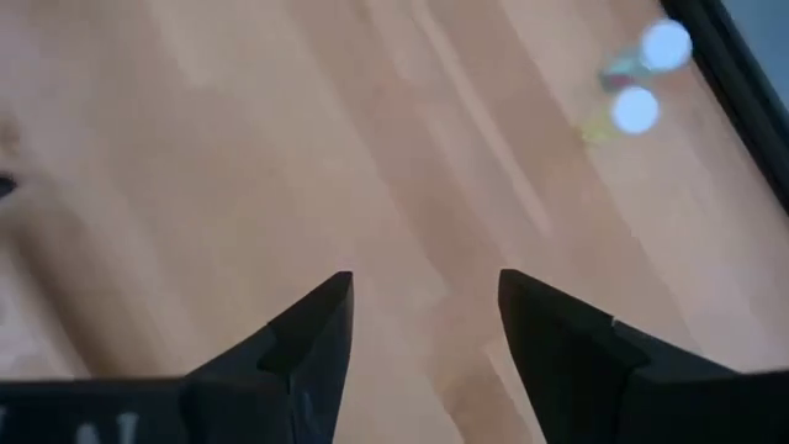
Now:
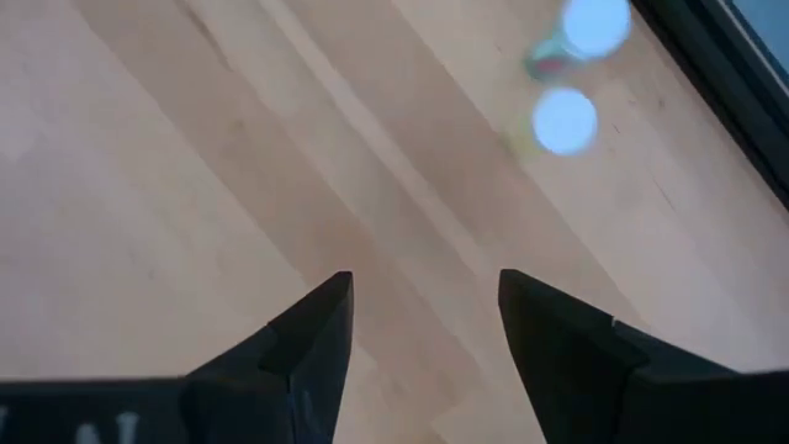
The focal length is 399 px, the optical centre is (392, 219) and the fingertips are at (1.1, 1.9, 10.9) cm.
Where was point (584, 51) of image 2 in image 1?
[654, 62]
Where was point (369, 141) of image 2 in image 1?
[476, 120]
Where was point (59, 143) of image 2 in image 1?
[238, 85]
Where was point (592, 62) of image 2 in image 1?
[658, 73]
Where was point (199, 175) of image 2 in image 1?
[340, 128]
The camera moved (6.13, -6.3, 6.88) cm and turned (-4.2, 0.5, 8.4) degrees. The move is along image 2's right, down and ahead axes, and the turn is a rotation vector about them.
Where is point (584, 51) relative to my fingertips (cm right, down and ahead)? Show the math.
In image 1: (654, 62)
Lens distortion: small
With the camera's turn undone = (654, 62) rotated by (4.2, -0.5, -8.4) degrees = (630, -10)
Parallax in y = -10 - 51 = -61 px
Pixels from centre = -10 - 219 = -229 px
Depth = (focal length * move down - pixels from centre * move ahead) / parallax = (399 * (-6.3) - (-229) * 6.88) / (-61) = (-2513.7 - (-1575.52)) / (-61) = -938.18 / (-61) = 15.4 cm
Right of the camera = (x - centre x) * depth / focal length = (584 - 392) * 15.4 / 399 = 7.4 cm
Down from the camera = (y - centre y) * depth / focal length = (51 - 219) * 15.4 / 399 = -6.5 cm
From the fingertips = (right, down, depth) - fingertips = (7.4, -6.5, 15.4) - (1.1, 1.9, 10.9) = (6.3, -8.4, 4.5) cm
If I closed now, would that point be between the fingertips? no
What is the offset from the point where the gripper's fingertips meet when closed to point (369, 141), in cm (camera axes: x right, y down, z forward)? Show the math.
In image 1: (476, 120)
Lens distortion: small
With the camera's turn undone = (476, 120) rotated by (4.2, -0.5, -8.4) degrees = (456, 77)
Parallax in x = 456 - 369 = 87 px
Pixels from centre = 456 - 392 = 64 px
Depth = (focal length * move right - pixels from centre * move ahead) / parallax = (399 * 6.13 - 64 * 6.88) / 87 = (2445.87 - 440.32) / 87 = 2005.55 / 87 = 23.1 cm
Right of the camera = (x - centre x) * depth / focal length = (369 - 392) * 23.1 / 399 = -1.3 cm
Down from the camera = (y - centre y) * depth / focal length = (141 - 219) * 23.1 / 399 = -4.5 cm
From the fingertips = (right, down, depth) - fingertips = (-1.3, -4.5, 23.1) - (1.1, 1.9, 10.9) = (-2.4, -6.4, 12.2) cm
If I closed now, would that point be between the fingertips? no
